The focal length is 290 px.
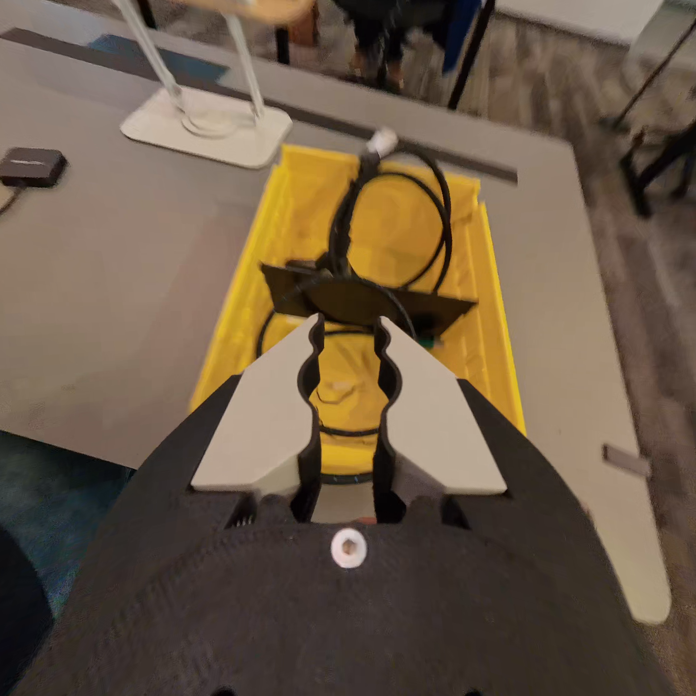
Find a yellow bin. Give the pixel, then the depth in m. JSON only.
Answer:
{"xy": [489, 331], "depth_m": 0.242}

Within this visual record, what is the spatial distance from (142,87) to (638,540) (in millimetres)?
911

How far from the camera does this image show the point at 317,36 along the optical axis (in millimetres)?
2259

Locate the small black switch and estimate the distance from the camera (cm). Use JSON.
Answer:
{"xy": [32, 165], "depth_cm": 37.0}

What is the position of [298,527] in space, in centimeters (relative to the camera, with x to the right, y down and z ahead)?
(-0.9, 3.2, 5.2)

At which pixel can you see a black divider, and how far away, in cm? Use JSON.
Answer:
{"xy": [361, 297], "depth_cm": 27.5}

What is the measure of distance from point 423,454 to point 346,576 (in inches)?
1.26

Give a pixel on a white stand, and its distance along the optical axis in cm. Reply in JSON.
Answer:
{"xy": [211, 124], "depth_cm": 46.1}

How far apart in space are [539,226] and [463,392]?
1.651 ft

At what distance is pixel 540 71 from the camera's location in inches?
103.18

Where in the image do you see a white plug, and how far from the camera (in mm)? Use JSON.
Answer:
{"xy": [380, 141], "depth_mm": 292}

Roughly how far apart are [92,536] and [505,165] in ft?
2.582

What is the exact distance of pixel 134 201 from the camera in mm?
381

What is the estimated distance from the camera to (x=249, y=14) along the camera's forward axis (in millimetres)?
320

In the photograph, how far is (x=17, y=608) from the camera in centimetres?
24.4

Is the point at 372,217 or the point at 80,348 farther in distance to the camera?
the point at 372,217

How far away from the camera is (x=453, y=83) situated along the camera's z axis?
228.2 centimetres

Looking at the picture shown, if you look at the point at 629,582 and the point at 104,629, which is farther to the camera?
the point at 629,582

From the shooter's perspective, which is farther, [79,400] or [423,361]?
[79,400]

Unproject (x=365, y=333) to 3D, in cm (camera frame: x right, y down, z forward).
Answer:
(1.9, -1.6, 32.5)

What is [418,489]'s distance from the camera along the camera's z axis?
67 millimetres

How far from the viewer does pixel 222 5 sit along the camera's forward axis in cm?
31.8
